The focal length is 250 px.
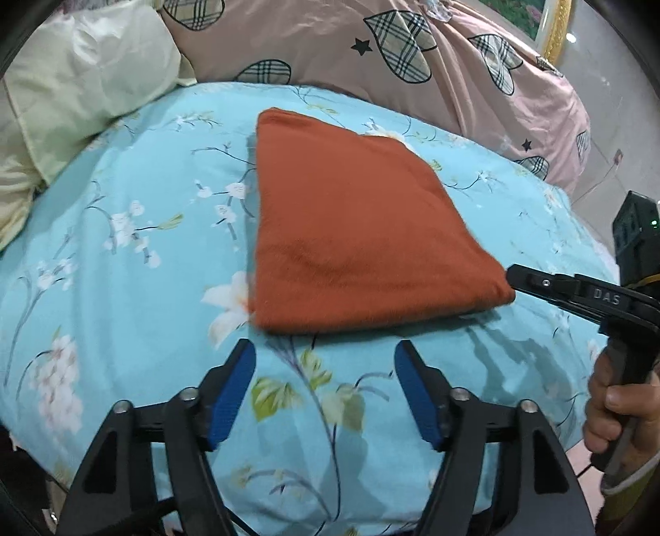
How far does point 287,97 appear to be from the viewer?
16.41 inches

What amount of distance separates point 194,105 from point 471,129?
659mm

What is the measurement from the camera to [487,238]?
30.9 cm

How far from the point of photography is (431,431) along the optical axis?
6.8 centimetres

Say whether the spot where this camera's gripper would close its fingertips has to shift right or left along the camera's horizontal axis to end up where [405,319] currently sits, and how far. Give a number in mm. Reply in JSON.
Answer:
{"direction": "right", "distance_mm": 57}

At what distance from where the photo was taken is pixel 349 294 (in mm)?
164

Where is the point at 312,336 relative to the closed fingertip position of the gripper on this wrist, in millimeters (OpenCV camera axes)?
(-7, 2, 30)

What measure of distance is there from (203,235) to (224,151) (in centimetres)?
16.1

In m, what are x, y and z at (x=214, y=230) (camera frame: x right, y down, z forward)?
(-0.094, -0.041, 0.201)

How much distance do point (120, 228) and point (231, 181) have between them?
0.130 meters

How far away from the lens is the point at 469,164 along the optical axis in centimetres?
45.7

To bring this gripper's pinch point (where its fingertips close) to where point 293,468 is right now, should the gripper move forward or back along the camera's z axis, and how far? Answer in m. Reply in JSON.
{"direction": "back", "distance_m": 0.021}

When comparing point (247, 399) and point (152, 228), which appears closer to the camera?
point (247, 399)

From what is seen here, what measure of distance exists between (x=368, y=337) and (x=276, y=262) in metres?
0.079

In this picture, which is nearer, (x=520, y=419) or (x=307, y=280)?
(x=520, y=419)

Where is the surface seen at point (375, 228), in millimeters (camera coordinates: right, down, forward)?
(41, -40, 200)

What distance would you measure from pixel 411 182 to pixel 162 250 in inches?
10.69

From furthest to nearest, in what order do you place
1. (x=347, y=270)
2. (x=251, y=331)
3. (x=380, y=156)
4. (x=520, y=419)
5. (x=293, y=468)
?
1. (x=380, y=156)
2. (x=347, y=270)
3. (x=251, y=331)
4. (x=293, y=468)
5. (x=520, y=419)

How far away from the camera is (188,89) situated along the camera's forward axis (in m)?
0.388

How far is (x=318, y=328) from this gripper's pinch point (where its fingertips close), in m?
0.022

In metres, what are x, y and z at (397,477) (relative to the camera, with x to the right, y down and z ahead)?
(0.044, 0.121, 0.116)

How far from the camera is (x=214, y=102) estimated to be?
1.192 feet

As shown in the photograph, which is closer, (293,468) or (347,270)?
(293,468)

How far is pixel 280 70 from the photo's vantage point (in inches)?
16.95

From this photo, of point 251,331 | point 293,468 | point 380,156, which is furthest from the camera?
point 380,156

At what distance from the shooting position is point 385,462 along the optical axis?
0.396ft

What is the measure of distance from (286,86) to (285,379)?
22.49 inches
